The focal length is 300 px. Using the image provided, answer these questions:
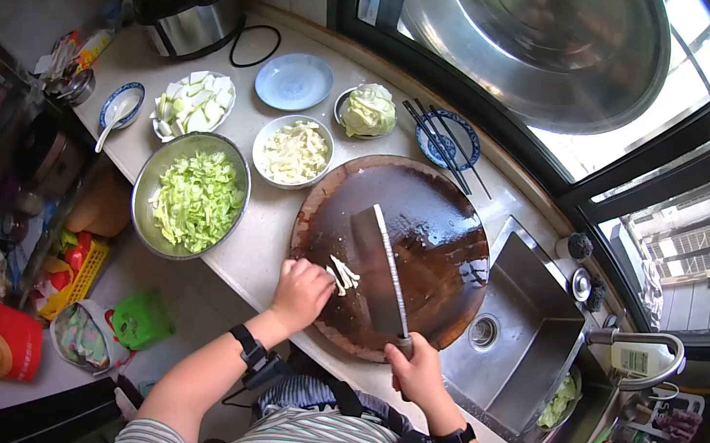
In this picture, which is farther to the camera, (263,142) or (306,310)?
(263,142)

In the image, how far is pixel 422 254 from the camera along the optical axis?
53.9 centimetres

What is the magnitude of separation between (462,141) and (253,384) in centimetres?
62.4

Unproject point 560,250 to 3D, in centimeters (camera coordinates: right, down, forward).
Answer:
(52.0, 5.6, 61.8)

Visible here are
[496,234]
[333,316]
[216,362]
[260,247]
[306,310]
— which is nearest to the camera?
[216,362]

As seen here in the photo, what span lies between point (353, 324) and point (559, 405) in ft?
2.582

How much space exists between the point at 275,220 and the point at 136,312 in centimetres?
97.3

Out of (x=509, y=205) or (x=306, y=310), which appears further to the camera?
(x=509, y=205)

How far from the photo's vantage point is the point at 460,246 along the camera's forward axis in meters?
0.552

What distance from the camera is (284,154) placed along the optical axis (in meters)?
0.547

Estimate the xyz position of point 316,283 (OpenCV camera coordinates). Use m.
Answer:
(-0.057, 0.092, 0.433)

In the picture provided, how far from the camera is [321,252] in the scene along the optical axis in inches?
20.26

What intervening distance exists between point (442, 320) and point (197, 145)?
0.594 m

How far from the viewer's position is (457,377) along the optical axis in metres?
0.689

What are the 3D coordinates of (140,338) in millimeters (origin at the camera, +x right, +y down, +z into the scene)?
(-913, 488, 959)

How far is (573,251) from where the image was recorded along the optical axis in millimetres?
550

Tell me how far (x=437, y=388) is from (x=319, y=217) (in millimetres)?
342

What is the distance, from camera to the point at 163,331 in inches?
44.04

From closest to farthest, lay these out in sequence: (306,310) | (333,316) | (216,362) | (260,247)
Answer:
(216,362), (306,310), (333,316), (260,247)

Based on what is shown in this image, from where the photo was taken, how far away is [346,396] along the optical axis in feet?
1.330

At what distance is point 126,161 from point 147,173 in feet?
0.505

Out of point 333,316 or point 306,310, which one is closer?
point 306,310

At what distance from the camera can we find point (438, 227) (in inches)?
21.76
